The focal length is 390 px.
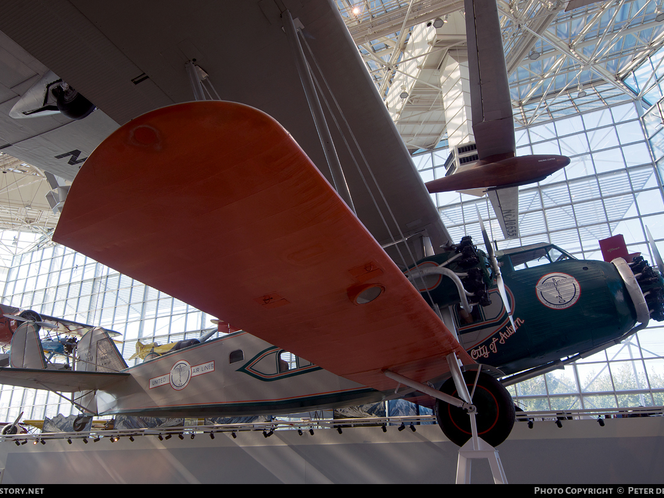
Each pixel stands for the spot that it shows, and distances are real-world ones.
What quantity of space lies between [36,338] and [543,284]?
33.2ft

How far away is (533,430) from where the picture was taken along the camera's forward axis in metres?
4.58

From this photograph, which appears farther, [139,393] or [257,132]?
[139,393]

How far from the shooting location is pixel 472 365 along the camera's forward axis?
4.92m

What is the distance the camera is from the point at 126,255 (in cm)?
227

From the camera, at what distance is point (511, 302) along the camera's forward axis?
17.8 feet

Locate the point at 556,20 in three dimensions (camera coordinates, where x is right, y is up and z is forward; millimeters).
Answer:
(9375, 9556, 16476)

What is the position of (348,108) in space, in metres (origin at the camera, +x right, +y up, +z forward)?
(0.20, 1.73, 4.85)

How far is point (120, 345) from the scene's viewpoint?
82.7ft

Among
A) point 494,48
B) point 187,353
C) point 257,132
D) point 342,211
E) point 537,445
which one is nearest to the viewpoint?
point 257,132

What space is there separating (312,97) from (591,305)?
14.4ft

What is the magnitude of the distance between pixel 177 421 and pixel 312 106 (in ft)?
33.1

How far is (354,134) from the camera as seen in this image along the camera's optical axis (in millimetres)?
5210

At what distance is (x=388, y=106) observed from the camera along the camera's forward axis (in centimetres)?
1950

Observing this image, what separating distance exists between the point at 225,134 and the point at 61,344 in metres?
15.5

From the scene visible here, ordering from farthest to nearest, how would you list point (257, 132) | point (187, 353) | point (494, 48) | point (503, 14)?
point (503, 14), point (187, 353), point (494, 48), point (257, 132)

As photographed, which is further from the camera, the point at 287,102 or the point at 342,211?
the point at 287,102

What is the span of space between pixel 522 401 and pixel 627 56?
53.2 feet

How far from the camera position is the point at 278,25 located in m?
3.81

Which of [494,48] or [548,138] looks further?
[548,138]

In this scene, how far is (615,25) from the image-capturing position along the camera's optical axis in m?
16.8

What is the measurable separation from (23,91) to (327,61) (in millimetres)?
4332

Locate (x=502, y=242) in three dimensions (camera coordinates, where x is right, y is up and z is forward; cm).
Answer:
(864, 31, 1998)
